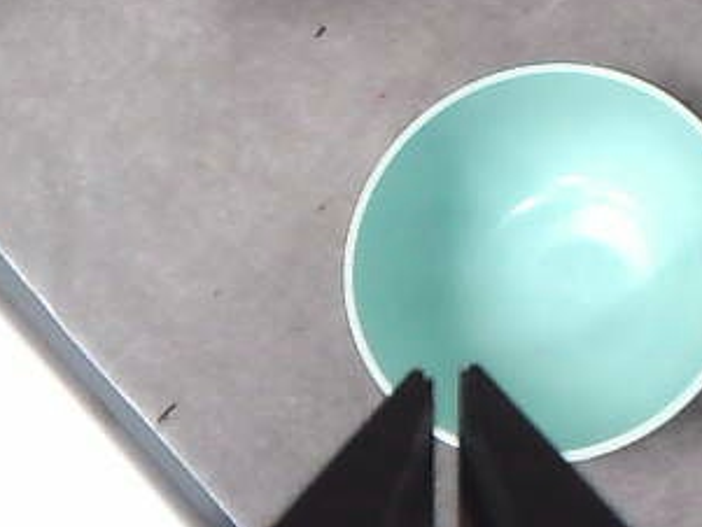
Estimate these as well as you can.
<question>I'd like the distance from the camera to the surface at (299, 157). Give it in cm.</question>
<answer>40.7cm.</answer>
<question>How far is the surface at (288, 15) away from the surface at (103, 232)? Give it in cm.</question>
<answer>11.5cm.</answer>
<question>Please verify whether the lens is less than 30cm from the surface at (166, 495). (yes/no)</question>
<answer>No.</answer>
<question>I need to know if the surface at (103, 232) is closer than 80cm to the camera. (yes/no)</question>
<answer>Yes.</answer>
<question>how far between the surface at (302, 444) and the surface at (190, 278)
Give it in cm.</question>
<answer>8.0cm.</answer>
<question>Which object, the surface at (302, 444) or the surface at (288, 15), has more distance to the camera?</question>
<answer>The surface at (288, 15).</answer>
